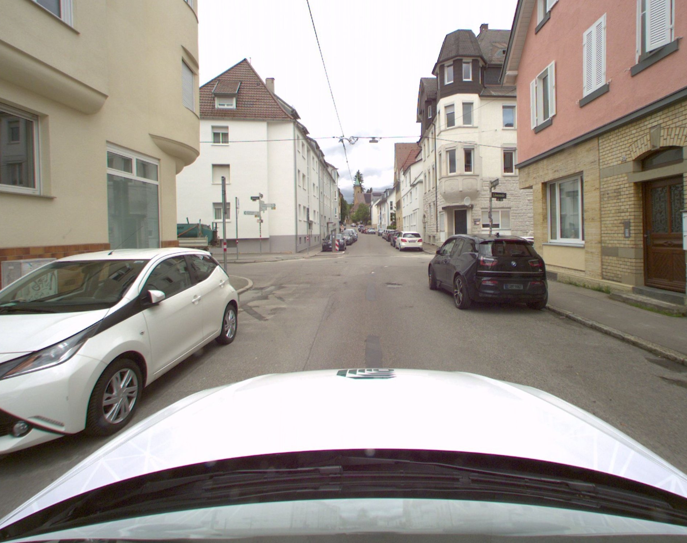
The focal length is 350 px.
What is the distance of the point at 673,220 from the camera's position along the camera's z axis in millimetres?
6494

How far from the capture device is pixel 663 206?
666 centimetres

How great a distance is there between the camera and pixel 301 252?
27136mm

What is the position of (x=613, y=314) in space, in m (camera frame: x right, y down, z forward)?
(4.88, 0.77, 6.20)

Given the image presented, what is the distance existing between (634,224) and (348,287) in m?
7.04

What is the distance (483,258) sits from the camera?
22.1ft

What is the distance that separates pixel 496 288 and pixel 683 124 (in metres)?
4.41

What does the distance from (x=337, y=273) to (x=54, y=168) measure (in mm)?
9271

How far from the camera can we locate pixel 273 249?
87.9 feet

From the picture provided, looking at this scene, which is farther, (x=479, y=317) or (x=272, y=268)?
(x=272, y=268)

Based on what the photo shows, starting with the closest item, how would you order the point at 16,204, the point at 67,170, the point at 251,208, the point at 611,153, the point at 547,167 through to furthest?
the point at 16,204, the point at 67,170, the point at 611,153, the point at 547,167, the point at 251,208

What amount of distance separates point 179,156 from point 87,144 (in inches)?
131

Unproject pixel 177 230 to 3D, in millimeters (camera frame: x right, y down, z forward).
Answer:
(-4879, -1229, 10541)

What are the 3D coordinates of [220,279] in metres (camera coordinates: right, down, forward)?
(-1.76, 0.09, 5.19)

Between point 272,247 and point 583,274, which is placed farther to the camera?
point 272,247

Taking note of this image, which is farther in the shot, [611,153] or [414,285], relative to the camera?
[414,285]

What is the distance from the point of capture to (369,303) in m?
7.85

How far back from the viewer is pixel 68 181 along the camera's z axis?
6769 millimetres

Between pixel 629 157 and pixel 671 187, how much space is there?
3.55 ft

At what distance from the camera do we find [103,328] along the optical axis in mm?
2964

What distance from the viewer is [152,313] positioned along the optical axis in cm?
358

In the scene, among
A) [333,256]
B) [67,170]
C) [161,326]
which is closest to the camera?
[161,326]

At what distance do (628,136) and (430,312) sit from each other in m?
5.80
